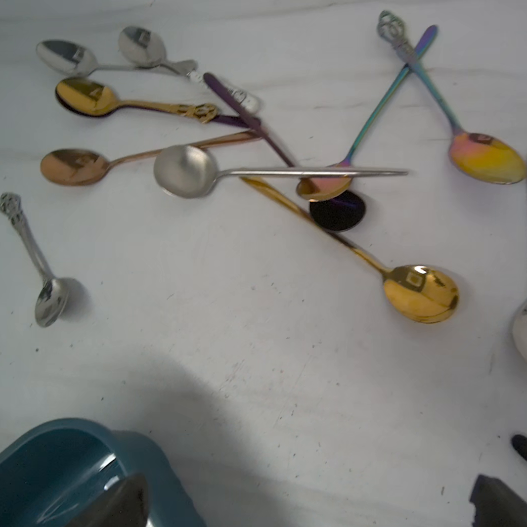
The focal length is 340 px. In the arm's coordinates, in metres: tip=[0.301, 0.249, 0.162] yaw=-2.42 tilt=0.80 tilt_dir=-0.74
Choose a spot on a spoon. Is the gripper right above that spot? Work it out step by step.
Spoon: at (482, 156)
Where the gripper would land: (333, 456)
Error right in the picture ≈ 0.117 m
Error up in the picture ≈ 0.201 m
Picture right, in the arm's axes = (cos(yaw), sin(yaw)) = (cos(-2.42), sin(-2.42)) = (-0.751, -0.661)
Picture up, in the arm's axes = (-sin(yaw), cos(yaw)) = (0.661, -0.751)
Move = error right × picture right + error up × picture up = 0.117 × (-0.751, -0.661) + 0.201 × (0.661, -0.751) = (0.045, -0.228) m
Target = tip + move = (0.301, 0.249) + (0.045, -0.228) = (0.346, 0.021) m
Distance to move = √(0.045² + (-0.228)²) = 0.232 m
Lined up (within 0.02 m)? 0.232 ≥ 0.02, so no
